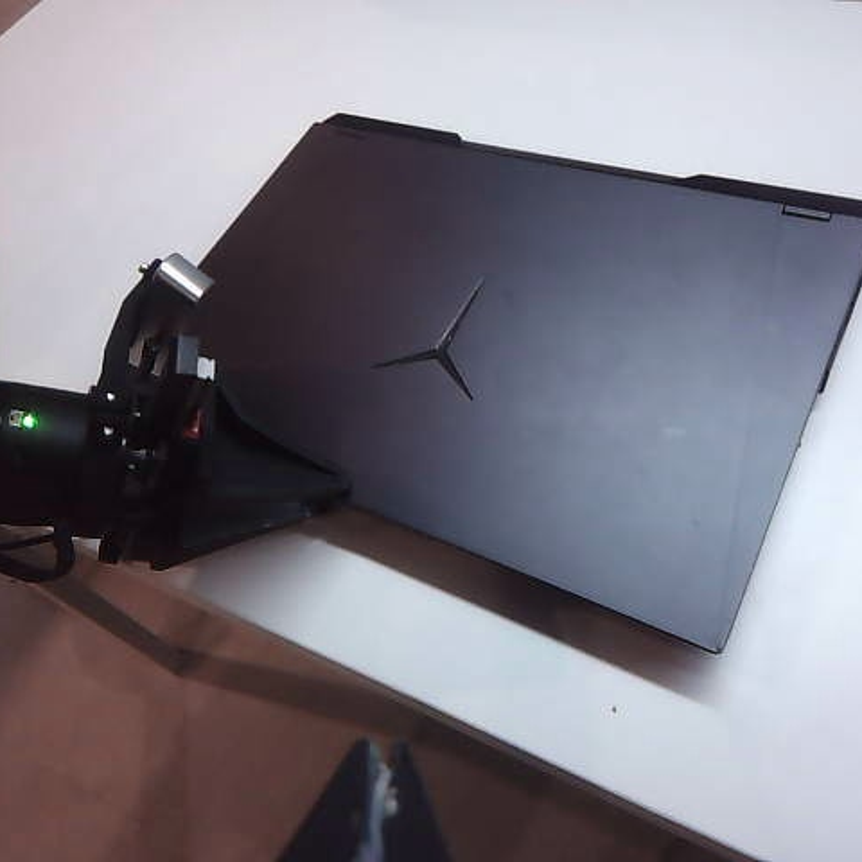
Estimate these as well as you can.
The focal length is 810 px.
The lid at (586,360) — how far ahead of the fingertips along the approach axis? 305 millimetres
How far should the hand move laterally to line up with the lid at (586,360)? right: 70 millimetres
